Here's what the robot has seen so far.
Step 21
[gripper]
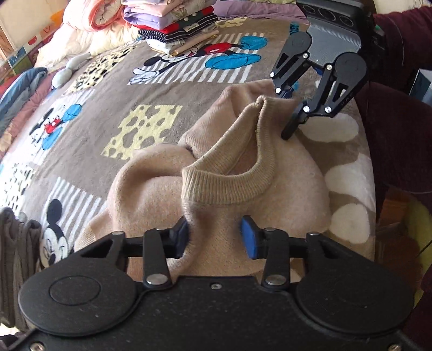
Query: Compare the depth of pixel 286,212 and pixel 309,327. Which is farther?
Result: pixel 286,212
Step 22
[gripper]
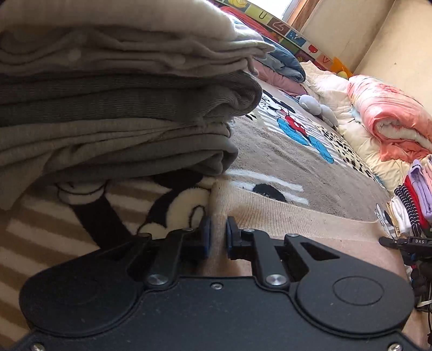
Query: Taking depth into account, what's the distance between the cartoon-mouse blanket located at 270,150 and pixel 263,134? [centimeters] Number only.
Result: 5.0
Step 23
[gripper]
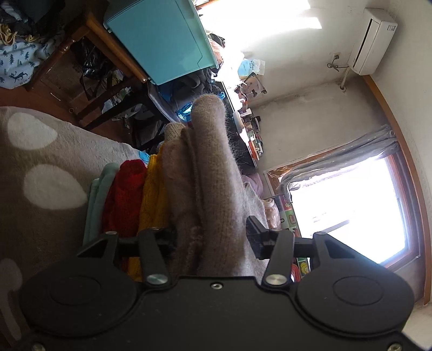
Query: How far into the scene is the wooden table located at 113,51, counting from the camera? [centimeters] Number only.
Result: 54.8
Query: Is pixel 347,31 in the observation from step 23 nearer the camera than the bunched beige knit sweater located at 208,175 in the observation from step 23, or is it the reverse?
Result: bunched beige knit sweater located at 208,175 in the observation from step 23
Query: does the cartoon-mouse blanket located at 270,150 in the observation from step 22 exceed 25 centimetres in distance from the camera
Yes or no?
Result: yes
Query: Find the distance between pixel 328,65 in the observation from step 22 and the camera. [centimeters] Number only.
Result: 131.8
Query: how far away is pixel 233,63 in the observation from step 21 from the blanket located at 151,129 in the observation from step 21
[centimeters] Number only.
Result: 24.9
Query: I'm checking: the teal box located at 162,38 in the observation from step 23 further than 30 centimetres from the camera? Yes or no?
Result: yes
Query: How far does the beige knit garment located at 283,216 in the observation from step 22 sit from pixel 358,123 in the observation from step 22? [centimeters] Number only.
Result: 100.2
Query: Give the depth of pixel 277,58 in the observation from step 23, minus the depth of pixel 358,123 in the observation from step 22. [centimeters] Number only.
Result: 59.9
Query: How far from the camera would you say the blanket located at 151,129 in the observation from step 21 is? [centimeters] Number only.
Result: 35.8
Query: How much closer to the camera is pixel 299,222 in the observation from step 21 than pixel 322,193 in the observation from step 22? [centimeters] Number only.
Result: 12.9
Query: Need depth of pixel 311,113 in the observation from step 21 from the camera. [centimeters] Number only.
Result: 20.7
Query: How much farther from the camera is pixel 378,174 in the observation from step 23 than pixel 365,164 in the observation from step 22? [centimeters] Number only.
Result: 99.3
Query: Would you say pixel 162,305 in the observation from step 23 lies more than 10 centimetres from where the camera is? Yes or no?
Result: no
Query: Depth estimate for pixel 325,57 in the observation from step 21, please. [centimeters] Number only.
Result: 19.1
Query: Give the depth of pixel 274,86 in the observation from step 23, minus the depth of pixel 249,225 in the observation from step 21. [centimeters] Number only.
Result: 172.5
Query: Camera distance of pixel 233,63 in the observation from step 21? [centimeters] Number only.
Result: 42.3
